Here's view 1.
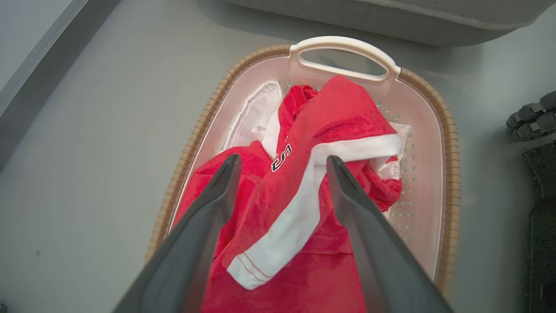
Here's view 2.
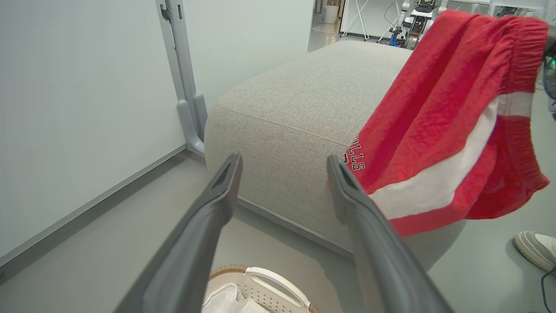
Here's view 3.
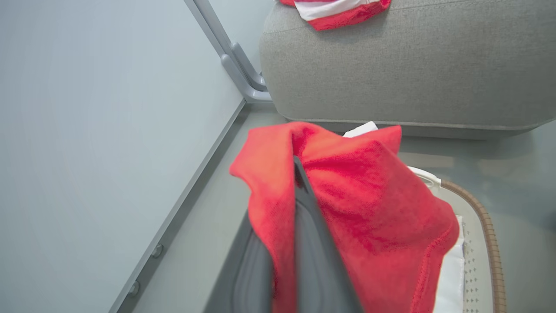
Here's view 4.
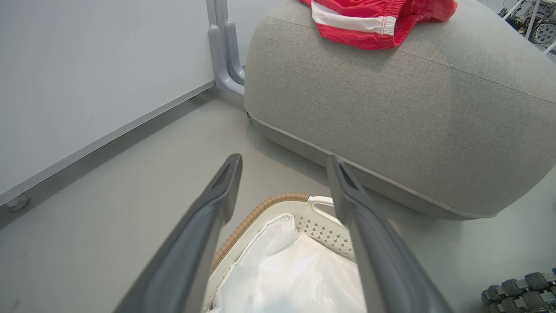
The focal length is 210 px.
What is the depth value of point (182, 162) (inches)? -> 19.4 inches
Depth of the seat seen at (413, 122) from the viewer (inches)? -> 11.9 inches
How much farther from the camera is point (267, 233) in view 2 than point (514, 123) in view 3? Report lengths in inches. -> 8.4 inches
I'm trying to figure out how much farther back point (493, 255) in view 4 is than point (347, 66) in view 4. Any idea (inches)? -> 2.8 inches
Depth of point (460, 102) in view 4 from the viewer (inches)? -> 10.5 inches
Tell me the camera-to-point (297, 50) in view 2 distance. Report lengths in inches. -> 46.1 inches
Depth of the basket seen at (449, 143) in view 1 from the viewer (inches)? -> 6.7 inches
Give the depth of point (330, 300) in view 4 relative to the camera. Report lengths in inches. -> 10.5 inches
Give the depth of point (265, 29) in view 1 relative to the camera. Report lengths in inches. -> 15.5 inches
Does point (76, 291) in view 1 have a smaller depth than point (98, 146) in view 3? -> yes
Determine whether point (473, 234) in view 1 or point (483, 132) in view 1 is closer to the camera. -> point (473, 234) in view 1
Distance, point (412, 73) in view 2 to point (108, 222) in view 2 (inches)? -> 27.4 inches
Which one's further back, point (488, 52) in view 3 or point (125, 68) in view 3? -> point (125, 68) in view 3
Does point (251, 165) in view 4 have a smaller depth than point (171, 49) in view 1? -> no
